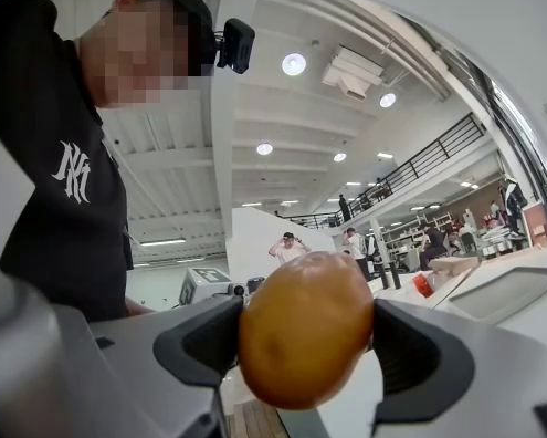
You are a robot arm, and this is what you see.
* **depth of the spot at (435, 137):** 321 cm
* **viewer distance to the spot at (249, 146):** 533 cm
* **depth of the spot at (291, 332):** 8 cm
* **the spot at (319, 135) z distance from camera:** 521 cm
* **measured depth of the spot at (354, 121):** 467 cm
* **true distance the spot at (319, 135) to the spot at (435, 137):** 377 cm
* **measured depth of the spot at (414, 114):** 356 cm
